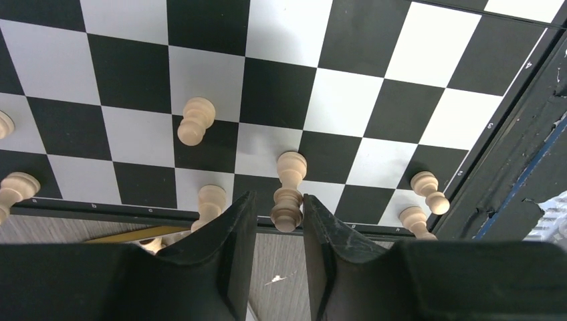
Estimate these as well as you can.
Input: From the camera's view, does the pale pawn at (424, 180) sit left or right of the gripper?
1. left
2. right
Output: 2
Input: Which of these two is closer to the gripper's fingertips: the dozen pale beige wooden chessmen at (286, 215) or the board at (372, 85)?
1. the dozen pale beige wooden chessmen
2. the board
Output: 1
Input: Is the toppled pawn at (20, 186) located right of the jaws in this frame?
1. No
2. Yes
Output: 1
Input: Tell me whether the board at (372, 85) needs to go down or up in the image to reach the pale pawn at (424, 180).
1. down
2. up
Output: 1
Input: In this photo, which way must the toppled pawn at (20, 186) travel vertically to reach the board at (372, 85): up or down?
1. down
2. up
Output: 2
